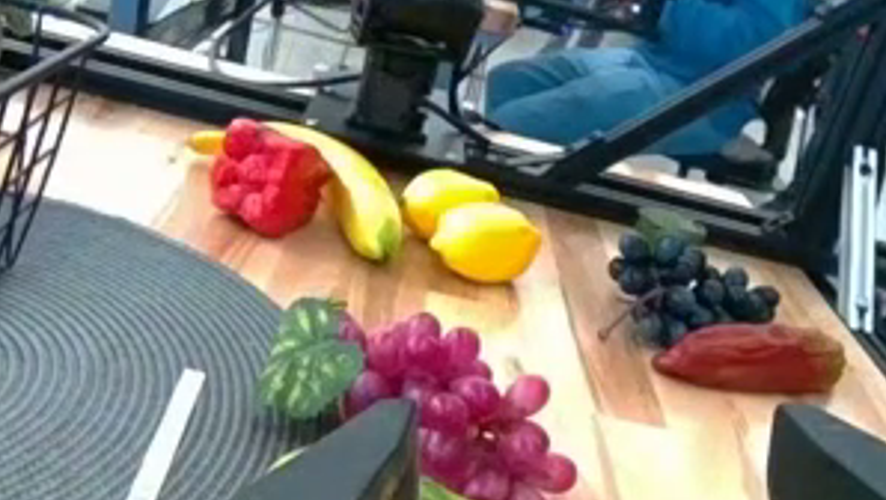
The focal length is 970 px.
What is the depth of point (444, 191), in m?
0.626
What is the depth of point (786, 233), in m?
0.802
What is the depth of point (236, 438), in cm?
39.0
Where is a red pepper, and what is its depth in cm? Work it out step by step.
Position in the image: (269, 168)
Edge pixels: (214, 158), (317, 204)
Size in pixels = √((317 − 214)² + (204 − 158)²) = 113 px
Physical size ≈ 6.7 cm
Depth = focal length × physical size ÷ size in pixels = 970 × 6.7 ÷ 113 = 57.5 cm
